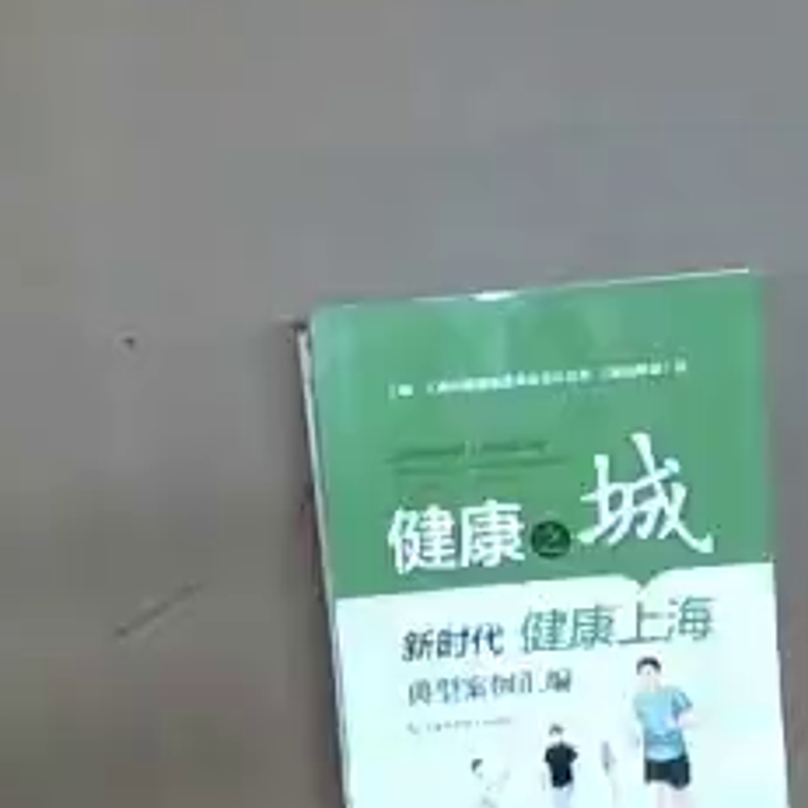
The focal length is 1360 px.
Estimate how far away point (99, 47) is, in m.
0.552
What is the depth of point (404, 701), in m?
0.531
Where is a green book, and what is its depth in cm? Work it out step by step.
Location: (547, 599)
Endpoints: (326, 607), (776, 577)
Size in pixels = √((776 - 326)² + (607 - 577)²) = 451 px
Real size ≈ 17.6 cm
Depth = focal length × real size / size in pixels = 1360 × 17.6 / 451 = 53.1 cm
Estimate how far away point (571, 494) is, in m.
0.523
